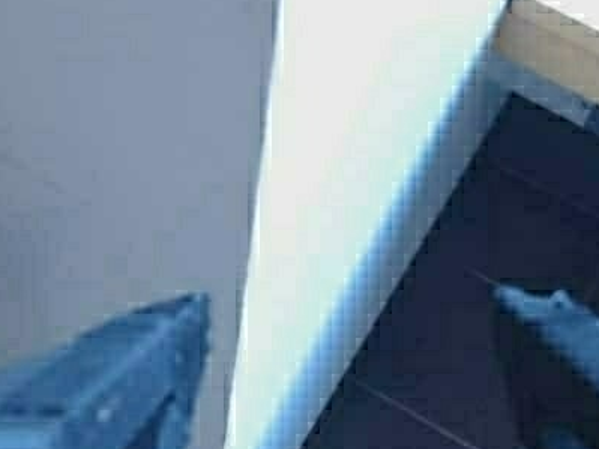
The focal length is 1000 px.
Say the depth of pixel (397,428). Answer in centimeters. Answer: Close to 137.6 cm.
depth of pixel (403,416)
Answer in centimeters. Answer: 138.6 cm from the camera.
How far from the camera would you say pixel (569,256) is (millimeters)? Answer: About 1563 mm.
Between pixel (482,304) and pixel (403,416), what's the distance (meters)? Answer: I get 0.231 m.
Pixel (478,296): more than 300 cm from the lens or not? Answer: No.
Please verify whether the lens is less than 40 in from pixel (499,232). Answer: No.
